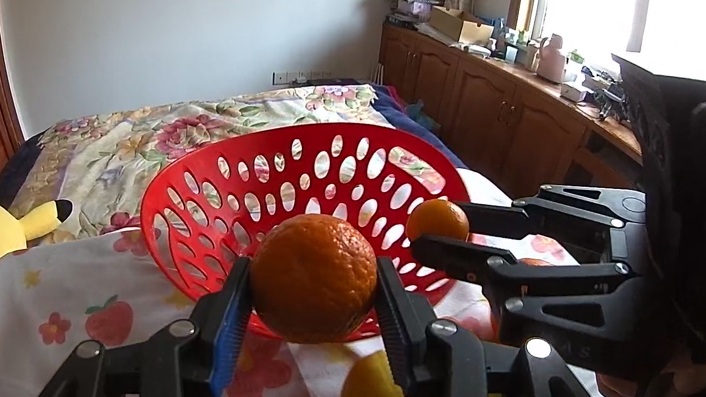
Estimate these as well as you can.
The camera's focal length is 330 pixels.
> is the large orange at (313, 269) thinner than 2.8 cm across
No
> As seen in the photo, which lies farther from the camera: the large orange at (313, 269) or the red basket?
The more distant is the red basket.
